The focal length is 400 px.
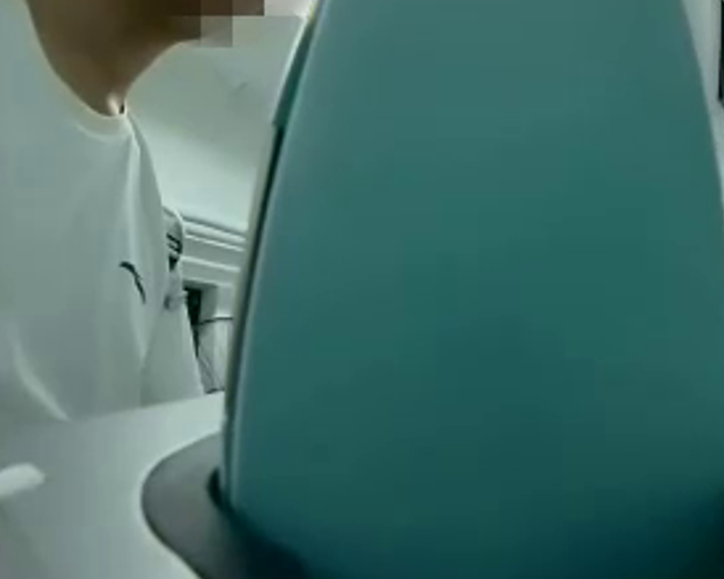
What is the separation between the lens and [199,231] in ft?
10.048

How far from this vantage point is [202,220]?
3048mm

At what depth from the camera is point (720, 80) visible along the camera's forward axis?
128.0 cm

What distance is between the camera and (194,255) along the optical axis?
10.496ft

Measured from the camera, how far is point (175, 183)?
117.55 inches

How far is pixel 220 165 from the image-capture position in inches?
124.57

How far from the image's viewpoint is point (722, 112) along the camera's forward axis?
1.405 meters
